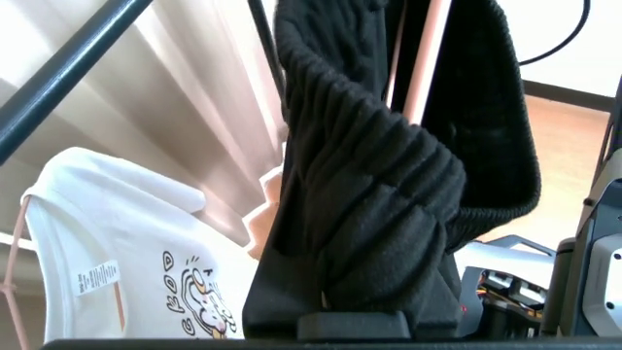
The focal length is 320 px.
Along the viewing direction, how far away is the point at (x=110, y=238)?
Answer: 39.5 cm
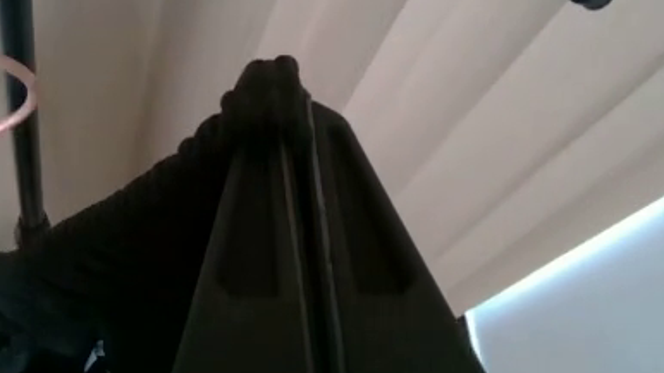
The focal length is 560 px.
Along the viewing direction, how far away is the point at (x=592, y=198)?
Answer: 105.9 cm
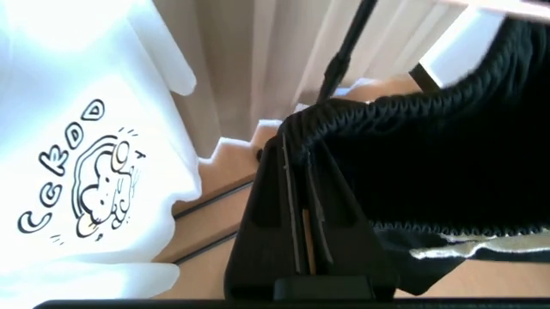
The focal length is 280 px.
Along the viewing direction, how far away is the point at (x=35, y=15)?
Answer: 24.6 cm
